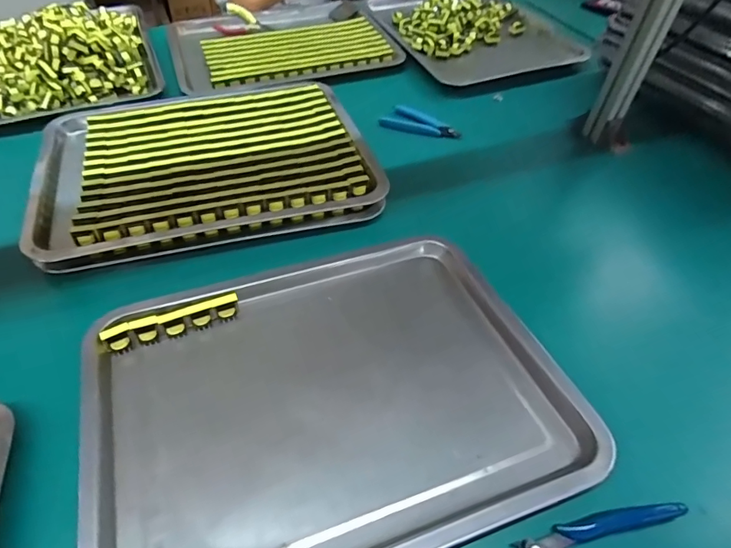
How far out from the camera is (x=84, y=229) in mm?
445

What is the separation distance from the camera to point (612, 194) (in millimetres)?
769

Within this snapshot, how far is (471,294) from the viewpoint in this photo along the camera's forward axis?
468 mm

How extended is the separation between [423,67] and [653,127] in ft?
1.190

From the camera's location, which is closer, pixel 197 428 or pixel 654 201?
pixel 197 428

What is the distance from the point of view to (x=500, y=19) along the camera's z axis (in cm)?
92.5

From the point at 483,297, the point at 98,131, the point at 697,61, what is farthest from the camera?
the point at 697,61

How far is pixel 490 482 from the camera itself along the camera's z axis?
343 millimetres

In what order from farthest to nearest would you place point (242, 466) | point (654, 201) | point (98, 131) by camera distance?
1. point (654, 201)
2. point (98, 131)
3. point (242, 466)

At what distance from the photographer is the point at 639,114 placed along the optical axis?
72.4 cm

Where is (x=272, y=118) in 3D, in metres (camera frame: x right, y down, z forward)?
(-0.128, -0.210, 0.612)

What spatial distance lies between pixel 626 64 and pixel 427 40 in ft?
1.188

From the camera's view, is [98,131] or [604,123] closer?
[98,131]

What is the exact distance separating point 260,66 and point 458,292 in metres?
0.550

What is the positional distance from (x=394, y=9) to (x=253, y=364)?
2.730ft

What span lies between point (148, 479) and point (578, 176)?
0.710 m

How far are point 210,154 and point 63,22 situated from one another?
0.449 m

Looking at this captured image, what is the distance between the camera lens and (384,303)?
0.452 m

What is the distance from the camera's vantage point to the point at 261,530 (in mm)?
319

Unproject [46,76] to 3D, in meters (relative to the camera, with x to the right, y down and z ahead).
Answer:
(-0.479, -0.297, 0.654)

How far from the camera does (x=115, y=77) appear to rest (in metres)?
0.700

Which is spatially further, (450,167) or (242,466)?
(450,167)

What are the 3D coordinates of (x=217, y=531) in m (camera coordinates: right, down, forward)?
(-0.105, 0.181, 0.316)
